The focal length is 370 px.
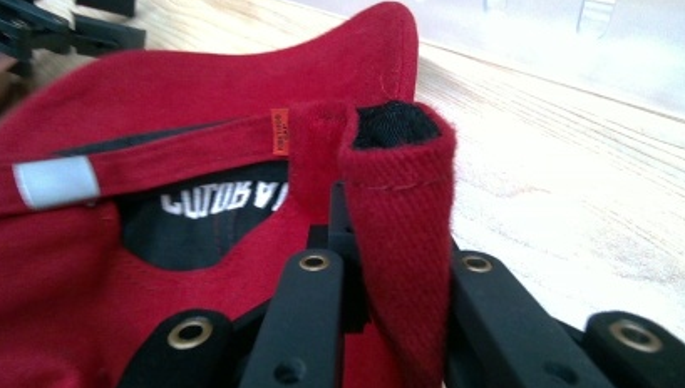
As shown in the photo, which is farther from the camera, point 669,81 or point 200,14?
point 200,14

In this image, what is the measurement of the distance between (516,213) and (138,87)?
210 mm

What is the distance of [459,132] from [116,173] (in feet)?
0.530

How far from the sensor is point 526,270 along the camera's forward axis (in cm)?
12.8

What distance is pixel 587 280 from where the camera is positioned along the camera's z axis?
0.401ft

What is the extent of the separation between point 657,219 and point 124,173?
221 millimetres

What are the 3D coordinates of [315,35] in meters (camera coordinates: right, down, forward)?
(-0.017, -0.099, 0.228)

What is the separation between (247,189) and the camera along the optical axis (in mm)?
178

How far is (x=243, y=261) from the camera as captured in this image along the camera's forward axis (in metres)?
0.162

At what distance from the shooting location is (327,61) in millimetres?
199

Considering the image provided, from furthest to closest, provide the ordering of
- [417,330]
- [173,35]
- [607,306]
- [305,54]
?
[173,35] > [305,54] > [607,306] > [417,330]

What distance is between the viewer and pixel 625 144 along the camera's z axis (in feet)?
0.467

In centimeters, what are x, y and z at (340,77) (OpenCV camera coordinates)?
(-0.1, -6.1, 19.2)

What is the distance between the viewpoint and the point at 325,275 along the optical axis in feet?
0.236

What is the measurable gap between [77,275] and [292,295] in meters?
0.146

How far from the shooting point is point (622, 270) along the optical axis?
121 millimetres

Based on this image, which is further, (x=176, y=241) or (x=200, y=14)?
(x=200, y=14)

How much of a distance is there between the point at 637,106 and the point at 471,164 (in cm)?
7.3

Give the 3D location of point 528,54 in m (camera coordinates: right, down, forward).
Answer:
(0.084, -0.063, 0.164)

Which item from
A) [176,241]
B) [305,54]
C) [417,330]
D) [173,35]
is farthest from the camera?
[173,35]

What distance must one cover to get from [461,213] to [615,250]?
5.3 centimetres

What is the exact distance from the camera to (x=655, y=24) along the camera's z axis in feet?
0.408

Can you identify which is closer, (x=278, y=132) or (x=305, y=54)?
(x=278, y=132)
